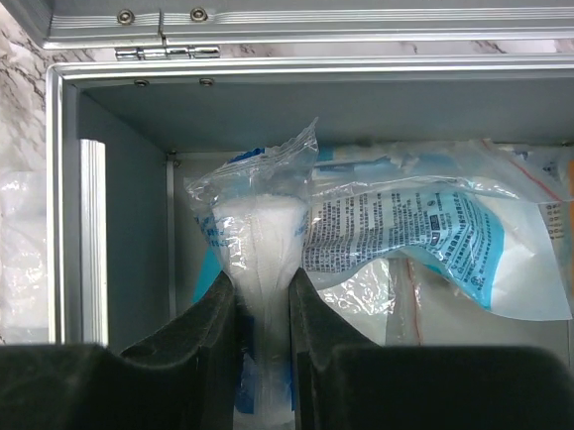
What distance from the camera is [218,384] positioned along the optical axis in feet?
0.230

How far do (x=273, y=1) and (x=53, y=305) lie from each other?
112mm

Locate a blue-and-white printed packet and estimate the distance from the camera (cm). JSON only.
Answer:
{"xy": [439, 233], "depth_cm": 17.0}

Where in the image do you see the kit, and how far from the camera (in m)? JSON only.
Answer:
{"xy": [123, 223], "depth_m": 0.154}

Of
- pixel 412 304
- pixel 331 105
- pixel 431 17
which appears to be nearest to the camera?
pixel 431 17

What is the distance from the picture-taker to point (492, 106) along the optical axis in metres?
0.161

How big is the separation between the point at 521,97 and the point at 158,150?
17.3cm

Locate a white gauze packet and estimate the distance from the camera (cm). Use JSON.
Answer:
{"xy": [260, 233], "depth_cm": 12.2}

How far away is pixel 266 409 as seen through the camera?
0.393 ft

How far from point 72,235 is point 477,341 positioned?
22.4cm

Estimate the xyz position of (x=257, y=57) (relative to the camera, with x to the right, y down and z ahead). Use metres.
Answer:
(-0.009, -0.048, 0.119)

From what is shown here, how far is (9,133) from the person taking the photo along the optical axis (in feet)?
0.771

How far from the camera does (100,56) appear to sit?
4.62 inches

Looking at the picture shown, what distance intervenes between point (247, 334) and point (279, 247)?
0.092 ft

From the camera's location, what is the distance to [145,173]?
0.617 feet

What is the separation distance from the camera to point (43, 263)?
0.232 m

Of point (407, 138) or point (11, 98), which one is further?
point (11, 98)

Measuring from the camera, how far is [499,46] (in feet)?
0.399

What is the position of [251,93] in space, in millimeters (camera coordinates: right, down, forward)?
(-12, -42, 136)

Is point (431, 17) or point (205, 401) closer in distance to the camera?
point (205, 401)
